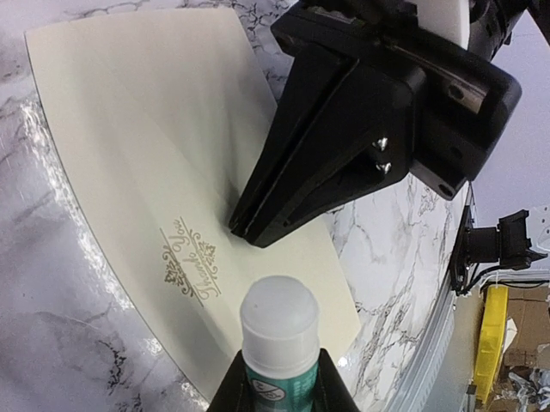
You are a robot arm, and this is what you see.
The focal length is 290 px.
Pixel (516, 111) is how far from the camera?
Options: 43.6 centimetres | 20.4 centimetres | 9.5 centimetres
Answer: 43.6 centimetres
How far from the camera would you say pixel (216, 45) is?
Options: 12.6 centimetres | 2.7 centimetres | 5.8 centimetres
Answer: 12.6 centimetres
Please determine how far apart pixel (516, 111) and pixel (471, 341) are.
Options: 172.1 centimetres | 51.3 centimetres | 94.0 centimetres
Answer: 51.3 centimetres
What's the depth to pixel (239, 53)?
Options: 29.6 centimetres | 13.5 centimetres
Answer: 13.5 centimetres
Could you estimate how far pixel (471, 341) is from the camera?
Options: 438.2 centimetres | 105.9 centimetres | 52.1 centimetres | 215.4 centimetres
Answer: 52.1 centimetres
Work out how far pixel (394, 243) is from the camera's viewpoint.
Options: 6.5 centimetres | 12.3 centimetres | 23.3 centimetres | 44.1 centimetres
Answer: 23.3 centimetres
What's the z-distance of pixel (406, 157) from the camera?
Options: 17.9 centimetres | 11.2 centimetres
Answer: 11.2 centimetres
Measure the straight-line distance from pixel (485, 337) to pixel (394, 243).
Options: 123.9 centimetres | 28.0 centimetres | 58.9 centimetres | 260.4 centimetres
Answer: 58.9 centimetres
